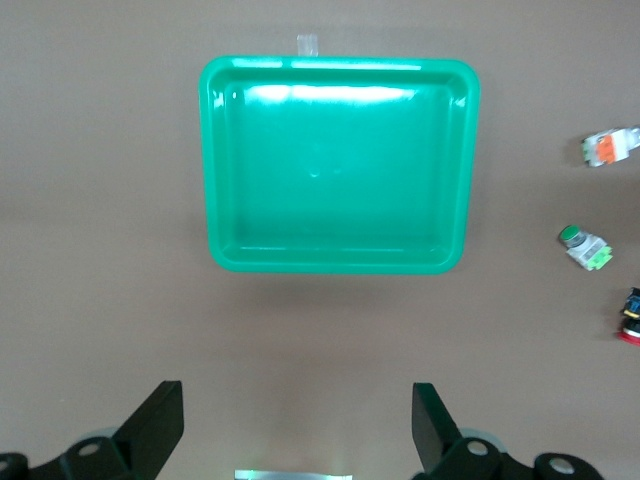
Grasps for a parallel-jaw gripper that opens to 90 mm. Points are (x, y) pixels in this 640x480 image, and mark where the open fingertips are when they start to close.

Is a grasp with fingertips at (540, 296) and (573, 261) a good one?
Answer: No

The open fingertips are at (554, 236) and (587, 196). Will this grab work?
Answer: No

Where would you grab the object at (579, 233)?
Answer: [[563, 260], [599, 229]]

